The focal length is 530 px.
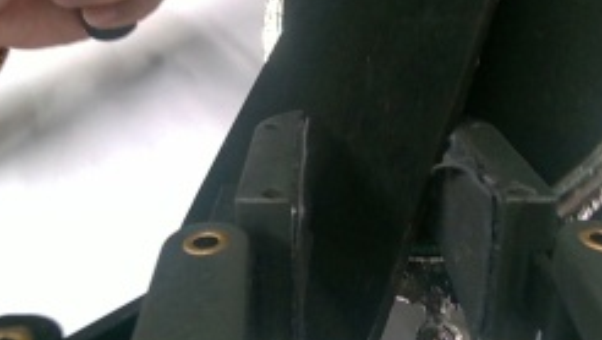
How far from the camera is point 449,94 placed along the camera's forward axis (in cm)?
8.8

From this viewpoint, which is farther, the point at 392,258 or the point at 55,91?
the point at 55,91

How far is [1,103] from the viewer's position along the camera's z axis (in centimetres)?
31.1

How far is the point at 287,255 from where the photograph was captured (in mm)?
75

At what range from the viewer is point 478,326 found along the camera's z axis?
75 millimetres

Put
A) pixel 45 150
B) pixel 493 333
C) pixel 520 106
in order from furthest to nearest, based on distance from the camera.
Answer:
pixel 45 150, pixel 520 106, pixel 493 333

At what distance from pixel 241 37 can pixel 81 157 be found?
90 millimetres

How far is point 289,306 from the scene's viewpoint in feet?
0.249

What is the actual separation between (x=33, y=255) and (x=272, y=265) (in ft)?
0.565

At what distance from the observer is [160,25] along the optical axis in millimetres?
292

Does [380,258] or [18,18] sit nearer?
[380,258]

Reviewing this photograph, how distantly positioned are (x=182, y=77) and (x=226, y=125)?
5.2 centimetres

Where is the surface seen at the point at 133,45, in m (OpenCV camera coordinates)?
(-0.092, -0.069, 0.290)

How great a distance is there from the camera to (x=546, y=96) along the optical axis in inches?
3.59

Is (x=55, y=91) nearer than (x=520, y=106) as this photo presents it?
No

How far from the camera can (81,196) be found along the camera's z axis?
22.4cm

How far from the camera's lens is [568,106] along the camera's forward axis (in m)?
0.088

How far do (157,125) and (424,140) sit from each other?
16.7cm

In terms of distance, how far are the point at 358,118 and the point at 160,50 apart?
20.2 centimetres

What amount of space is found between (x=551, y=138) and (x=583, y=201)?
1.3 centimetres

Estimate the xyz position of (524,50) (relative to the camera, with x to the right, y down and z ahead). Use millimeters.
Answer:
(41, -22, 94)

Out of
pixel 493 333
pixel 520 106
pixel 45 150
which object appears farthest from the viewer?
pixel 45 150

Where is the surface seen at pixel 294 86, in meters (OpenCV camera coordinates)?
(-0.001, -0.019, 0.122)
